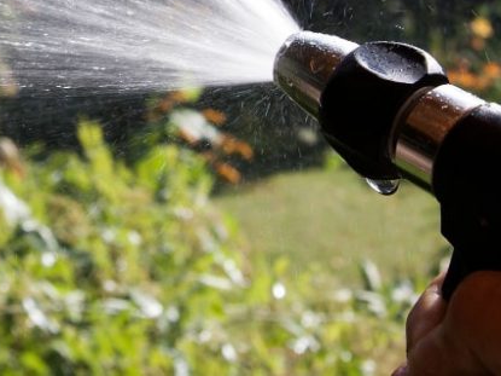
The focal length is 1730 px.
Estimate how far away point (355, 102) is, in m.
0.60
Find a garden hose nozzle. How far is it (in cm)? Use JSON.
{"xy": [478, 169], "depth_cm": 57.3}
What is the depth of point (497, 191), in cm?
56.8
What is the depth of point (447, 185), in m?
0.58
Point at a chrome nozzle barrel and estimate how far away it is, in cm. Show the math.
Location: (309, 65)
Edges: (289, 97), (328, 35)
Span in pixels = √((328 - 289)² + (97 - 35)²) = 73 px
Real span ≈ 2.7 cm
Distance from the camera = focal length · real span / span in pixels = 1730 · 2.7 / 73 = 64.0 cm
